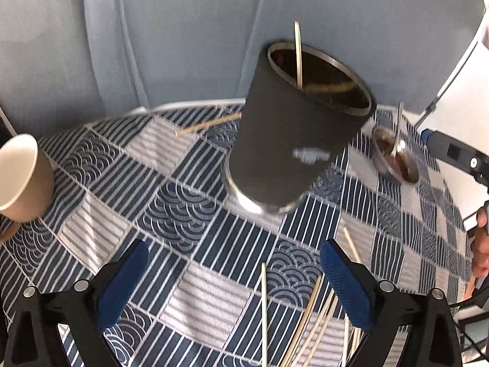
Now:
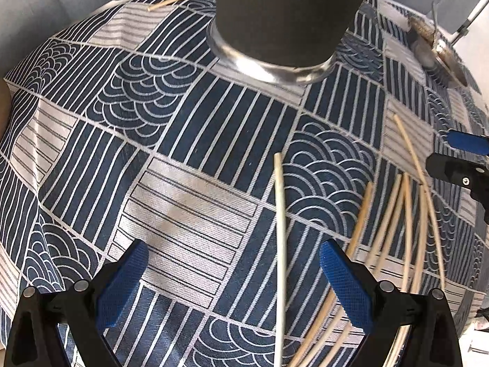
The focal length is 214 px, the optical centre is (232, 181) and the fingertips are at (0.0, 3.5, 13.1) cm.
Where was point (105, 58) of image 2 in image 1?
[145, 175]
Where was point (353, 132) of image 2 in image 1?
[311, 245]
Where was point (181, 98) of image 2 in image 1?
[207, 227]
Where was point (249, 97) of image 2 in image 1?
[248, 227]
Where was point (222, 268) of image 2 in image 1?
[231, 326]
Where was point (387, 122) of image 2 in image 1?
[337, 234]
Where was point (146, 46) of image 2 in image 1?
[177, 173]
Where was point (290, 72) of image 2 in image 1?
[274, 208]
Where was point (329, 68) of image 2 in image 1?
[301, 199]
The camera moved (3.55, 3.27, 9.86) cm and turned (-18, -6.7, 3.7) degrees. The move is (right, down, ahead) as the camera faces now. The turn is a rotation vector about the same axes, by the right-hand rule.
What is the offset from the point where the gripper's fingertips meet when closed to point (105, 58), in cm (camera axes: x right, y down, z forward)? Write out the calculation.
Match in image 1: (145, 175)
Lens distortion: too large to triangulate
Depth ~ 14.4 cm
Right of the camera ~ -11.4 cm
Down from the camera ~ -11.1 cm
From the fingertips = (right, down, depth) - fingertips = (-11.4, -11.1, 14.4) - (0.0, 3.5, 13.1) = (-11.4, -14.6, 1.3) cm
Between the fingers? no
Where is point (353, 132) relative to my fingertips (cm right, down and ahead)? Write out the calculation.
Match in image 1: (311, 245)
Lens distortion: too large to triangulate
Depth ~ 14.1 cm
Right of the camera ~ 9.2 cm
Down from the camera ~ -3.7 cm
From the fingertips = (right, down, depth) - fingertips = (9.2, -3.7, 14.1) - (0.0, 3.5, 13.1) = (9.2, -7.2, 1.0) cm
Between the fingers? no
